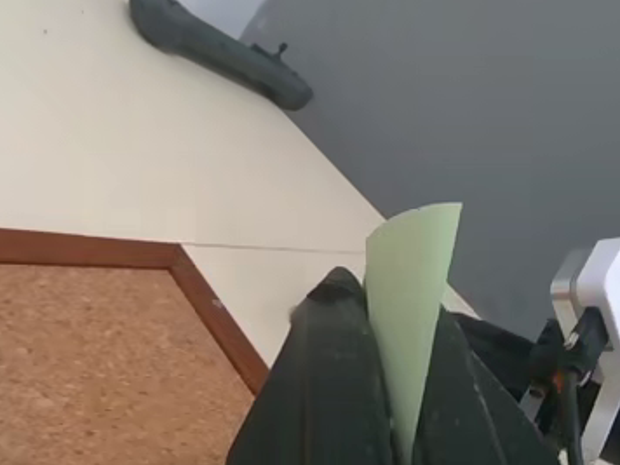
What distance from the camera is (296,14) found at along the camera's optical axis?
775mm

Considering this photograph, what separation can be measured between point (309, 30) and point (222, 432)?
0.598 metres

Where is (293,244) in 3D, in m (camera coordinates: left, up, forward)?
(0.011, -0.009, 0.476)

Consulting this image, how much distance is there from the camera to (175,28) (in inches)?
24.45

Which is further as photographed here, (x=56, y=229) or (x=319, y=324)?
(x=56, y=229)

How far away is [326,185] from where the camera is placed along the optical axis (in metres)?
0.664

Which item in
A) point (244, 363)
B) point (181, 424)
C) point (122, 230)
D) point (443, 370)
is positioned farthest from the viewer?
point (122, 230)

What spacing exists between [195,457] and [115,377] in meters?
0.041

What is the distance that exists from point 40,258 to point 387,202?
51.4 centimetres

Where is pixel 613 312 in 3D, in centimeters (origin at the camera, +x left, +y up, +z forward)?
(-12.8, -3.4, 28.6)

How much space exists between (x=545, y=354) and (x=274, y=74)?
1.674ft

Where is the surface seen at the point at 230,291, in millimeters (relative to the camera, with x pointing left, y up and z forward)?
(42, -32, 370)

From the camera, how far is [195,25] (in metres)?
0.648

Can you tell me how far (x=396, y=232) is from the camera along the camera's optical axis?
84 millimetres

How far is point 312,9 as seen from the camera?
0.769m

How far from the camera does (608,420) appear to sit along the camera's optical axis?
30.2cm

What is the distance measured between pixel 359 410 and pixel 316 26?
745 millimetres

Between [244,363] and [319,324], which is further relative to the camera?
[244,363]

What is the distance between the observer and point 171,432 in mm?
240

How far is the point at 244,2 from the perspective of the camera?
820mm

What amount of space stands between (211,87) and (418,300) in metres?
0.618

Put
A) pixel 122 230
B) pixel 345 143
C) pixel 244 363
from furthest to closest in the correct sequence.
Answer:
pixel 345 143, pixel 122 230, pixel 244 363
